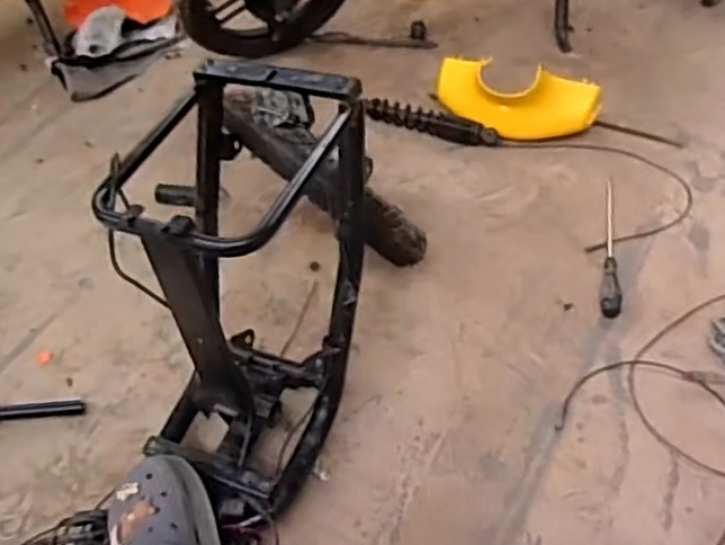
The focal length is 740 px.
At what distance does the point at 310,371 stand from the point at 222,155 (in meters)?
0.305

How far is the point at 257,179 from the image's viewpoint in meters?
1.322

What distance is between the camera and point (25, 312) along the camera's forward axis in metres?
1.182

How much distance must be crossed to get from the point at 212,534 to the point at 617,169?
902 mm

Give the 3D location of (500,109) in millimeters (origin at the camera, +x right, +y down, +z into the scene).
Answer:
(247, -292, 1320)

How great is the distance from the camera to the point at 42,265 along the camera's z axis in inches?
49.00

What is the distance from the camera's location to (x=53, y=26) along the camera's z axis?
5.392 feet

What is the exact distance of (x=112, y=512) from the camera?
829 mm

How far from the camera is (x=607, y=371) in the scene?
1038mm

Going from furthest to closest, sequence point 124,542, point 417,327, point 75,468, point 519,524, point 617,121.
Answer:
point 617,121, point 417,327, point 75,468, point 519,524, point 124,542

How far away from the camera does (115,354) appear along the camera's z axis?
1117mm

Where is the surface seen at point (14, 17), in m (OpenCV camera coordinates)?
(-0.825, -0.604, 1.742)

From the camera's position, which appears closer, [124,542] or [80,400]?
[124,542]

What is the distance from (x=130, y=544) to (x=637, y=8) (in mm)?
1464

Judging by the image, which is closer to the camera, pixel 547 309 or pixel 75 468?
pixel 75 468

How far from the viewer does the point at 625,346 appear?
3.477 feet

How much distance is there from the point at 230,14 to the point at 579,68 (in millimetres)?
714

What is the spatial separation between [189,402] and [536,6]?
1158 millimetres

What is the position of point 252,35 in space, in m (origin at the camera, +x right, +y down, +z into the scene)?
(-0.226, -0.488, 1.515)

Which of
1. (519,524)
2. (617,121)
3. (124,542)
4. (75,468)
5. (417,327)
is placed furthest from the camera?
(617,121)

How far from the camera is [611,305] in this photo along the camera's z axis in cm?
108.9

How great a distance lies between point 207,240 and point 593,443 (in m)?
0.578

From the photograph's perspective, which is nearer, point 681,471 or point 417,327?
point 681,471
